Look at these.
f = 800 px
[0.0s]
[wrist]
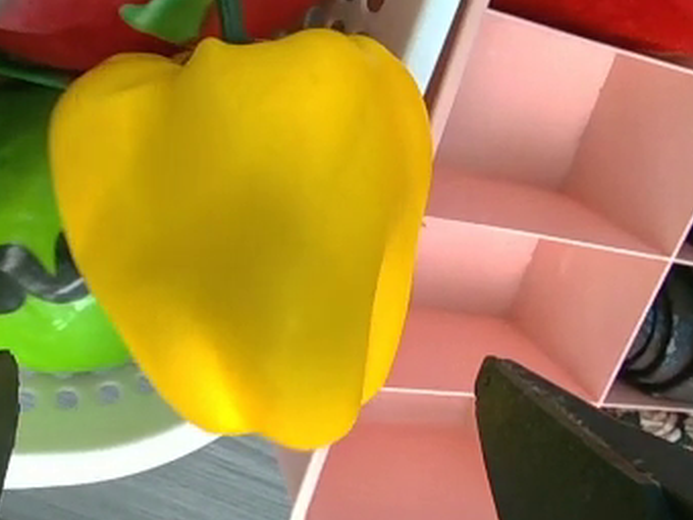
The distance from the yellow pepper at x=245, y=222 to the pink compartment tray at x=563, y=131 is 22 cm.
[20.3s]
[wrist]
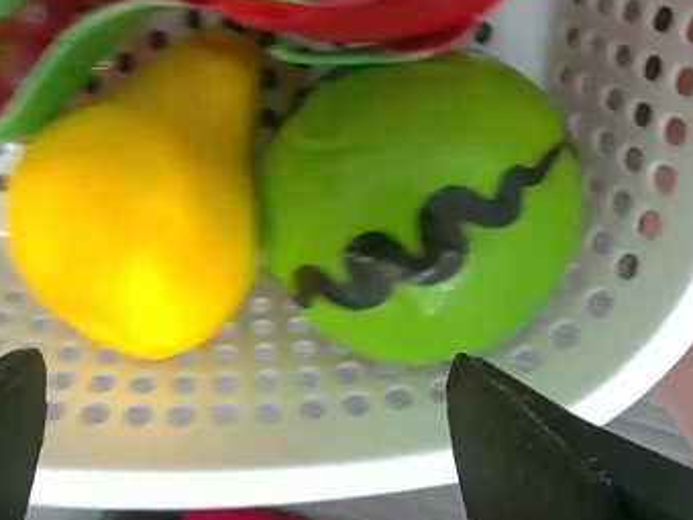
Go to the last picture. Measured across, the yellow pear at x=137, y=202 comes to 6 cm.
